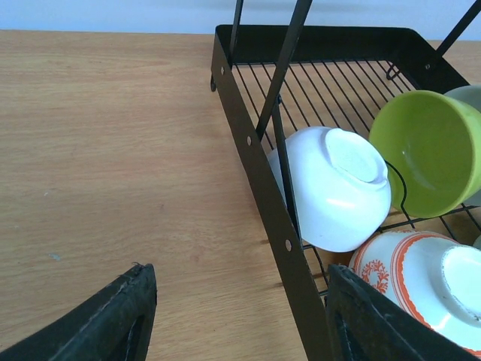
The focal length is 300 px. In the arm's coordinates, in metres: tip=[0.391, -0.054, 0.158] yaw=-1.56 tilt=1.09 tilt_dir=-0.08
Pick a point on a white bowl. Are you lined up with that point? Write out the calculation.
White bowl: at (341, 187)
Where the gripper would land if lowered vertically: (205, 341)
Offset right in the image ≈ 0.081 m
Offset up in the image ≈ 0.088 m
Image right, in the arm's axes = (cos(yaw), sin(yaw)) = (cos(-1.56), sin(-1.56)) = (0.011, -1.000)
Image up, in the arm's axes = (-sin(yaw), cos(yaw)) = (1.000, 0.011)
Move = offset right · image right + offset up · image up = 0.081 · (0.011, -1.000) + 0.088 · (1.000, 0.011) = (0.089, -0.080) m
Target = tip + move = (0.391, -0.054) + (0.089, -0.080) = (0.480, -0.134) m
Length of the move = √(0.089² + (-0.080)²) = 0.120 m
Lined up (within 0.02 m)? 0.120 ≥ 0.02, so no
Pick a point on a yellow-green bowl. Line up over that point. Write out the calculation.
Yellow-green bowl: at (426, 131)
Where the gripper would land if lowered vertically: (205, 341)
Offset right in the image ≈ 0.193 m
Offset up in the image ≈ 0.177 m
Image right, in the arm's axes = (cos(yaw), sin(yaw)) = (cos(-1.56), sin(-1.56)) = (0.011, -1.000)
Image up, in the arm's axes = (-sin(yaw), cos(yaw)) = (1.000, 0.011)
Move = offset right · image right + offset up · image up = 0.193 · (0.011, -1.000) + 0.177 · (1.000, 0.011) = (0.179, -0.191) m
Target = tip + move = (0.391, -0.054) + (0.179, -0.191) = (0.570, -0.245) m
Length of the move = √(0.179² + (-0.191)²) = 0.262 m
Lined up to begin with (within 0.02 m)? 0.262 ≥ 0.02, so no
